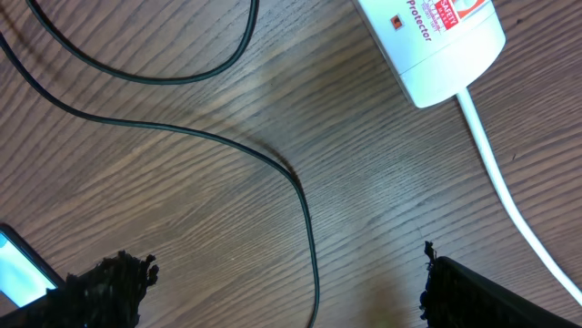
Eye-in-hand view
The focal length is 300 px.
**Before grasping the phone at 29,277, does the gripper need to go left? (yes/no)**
yes

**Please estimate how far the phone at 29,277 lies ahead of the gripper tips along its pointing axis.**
~169 mm

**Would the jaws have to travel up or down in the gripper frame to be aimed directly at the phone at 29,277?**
down

